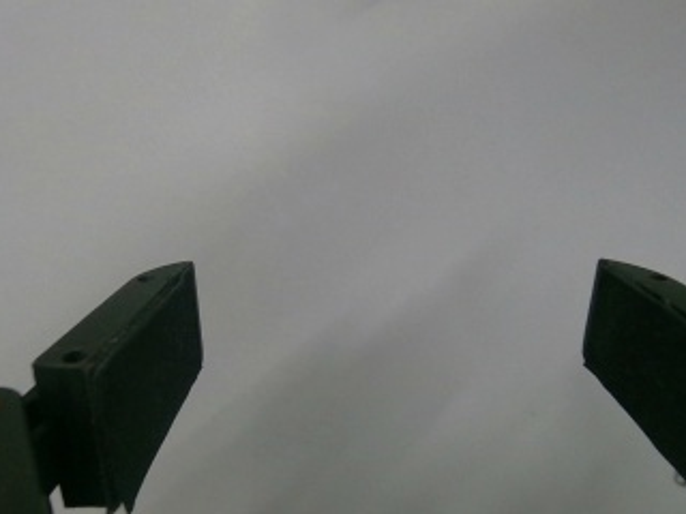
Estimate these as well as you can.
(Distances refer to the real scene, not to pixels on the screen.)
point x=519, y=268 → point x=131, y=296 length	4.5 inches
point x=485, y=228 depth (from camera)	6.1 inches
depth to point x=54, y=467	2.5 inches
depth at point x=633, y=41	7.6 inches
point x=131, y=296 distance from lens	3.2 inches
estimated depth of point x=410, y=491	4.8 inches
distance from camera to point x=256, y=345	5.6 inches
